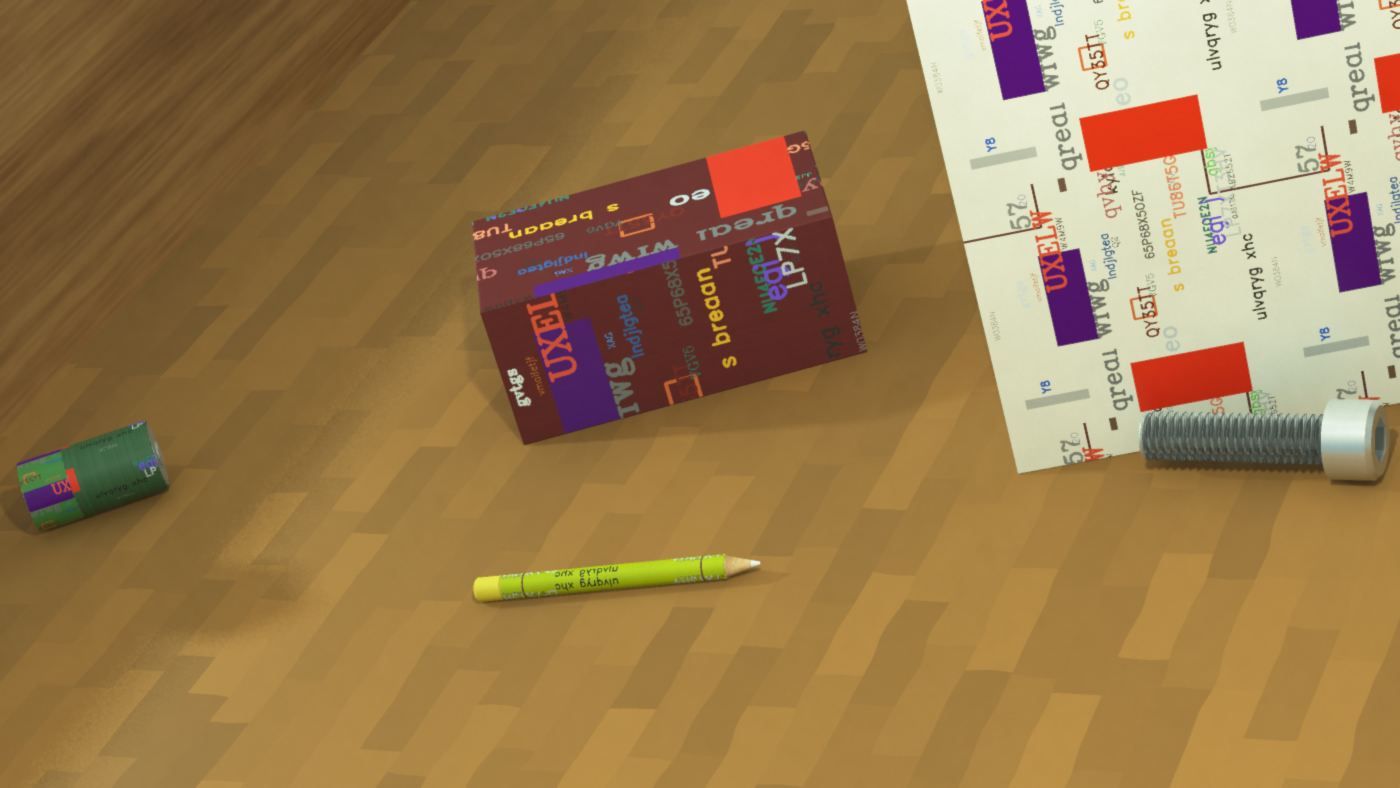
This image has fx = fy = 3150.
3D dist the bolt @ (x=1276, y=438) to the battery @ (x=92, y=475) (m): 0.53
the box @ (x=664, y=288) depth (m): 1.35
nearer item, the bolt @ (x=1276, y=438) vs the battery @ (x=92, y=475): bolt
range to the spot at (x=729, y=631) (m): 1.23
